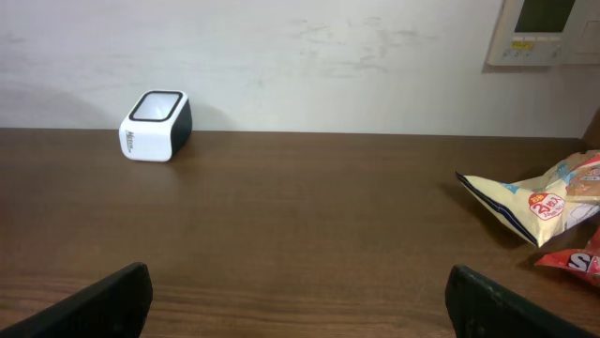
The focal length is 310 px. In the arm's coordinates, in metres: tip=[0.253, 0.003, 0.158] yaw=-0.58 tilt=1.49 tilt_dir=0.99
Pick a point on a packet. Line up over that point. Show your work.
Packet: pixel (577, 261)
Going straight down, the gripper lands: below the image
Offset right in the image ≈ 0.270 m
Offset up in the image ≈ 0.147 m
Image right, in the arm's axes = (cos(yaw), sin(yaw)) = (cos(-0.58), sin(-0.58)) = (0.836, -0.548)
Image up, in the arm's axes = (-sin(yaw), cos(yaw)) = (0.548, 0.836)
Move = offset right × image right + offset up × image up = 0.270 × (0.836, -0.548) + 0.147 × (0.548, 0.836) = (0.306, -0.025) m
New position = tip + move = (0.253, 0.003) + (0.306, -0.025) = (0.559, -0.022) m
Length of the move = √(0.306² + (-0.025)²) = 0.307 m
Already lined up (within 0.02 m)? 0.307 ≥ 0.02, so no
